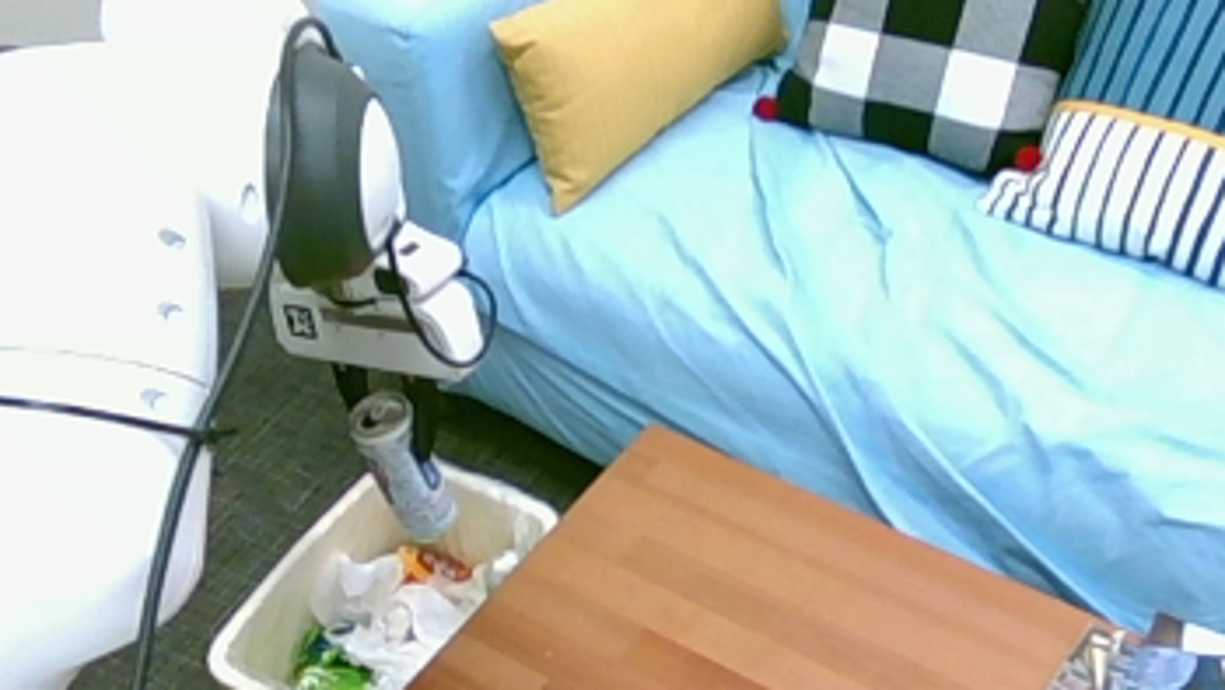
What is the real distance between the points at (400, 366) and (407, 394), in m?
0.034
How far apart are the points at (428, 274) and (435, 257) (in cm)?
2.4
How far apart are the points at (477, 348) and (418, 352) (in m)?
0.049
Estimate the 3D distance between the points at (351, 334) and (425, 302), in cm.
9.9
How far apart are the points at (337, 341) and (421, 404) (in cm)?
8.8
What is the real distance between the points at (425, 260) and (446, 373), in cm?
9.4
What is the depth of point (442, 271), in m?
1.113
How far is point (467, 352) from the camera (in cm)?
114.0
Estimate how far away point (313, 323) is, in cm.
119.2
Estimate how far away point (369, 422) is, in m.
1.240
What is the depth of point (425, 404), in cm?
120.9
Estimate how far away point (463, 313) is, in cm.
113.2
